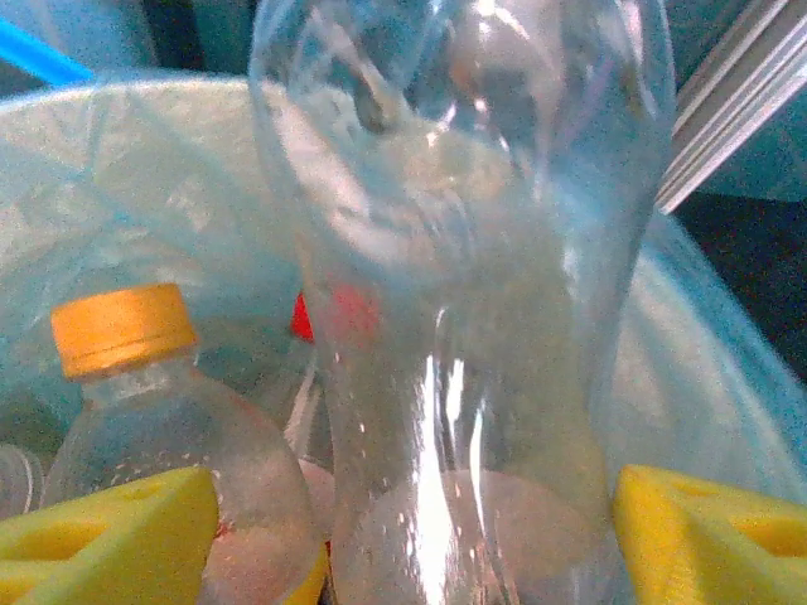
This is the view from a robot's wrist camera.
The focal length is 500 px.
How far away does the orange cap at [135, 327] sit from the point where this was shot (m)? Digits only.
0.118
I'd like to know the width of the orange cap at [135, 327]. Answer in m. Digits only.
0.018
